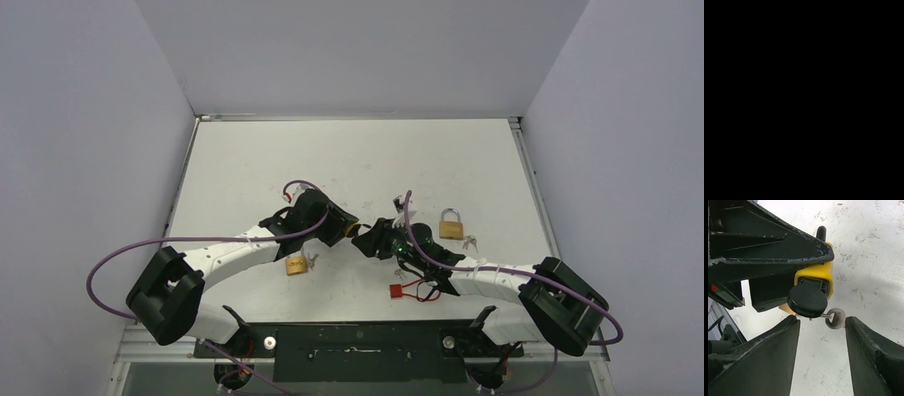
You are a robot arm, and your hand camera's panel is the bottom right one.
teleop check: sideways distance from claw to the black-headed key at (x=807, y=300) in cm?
Left 0.7cm
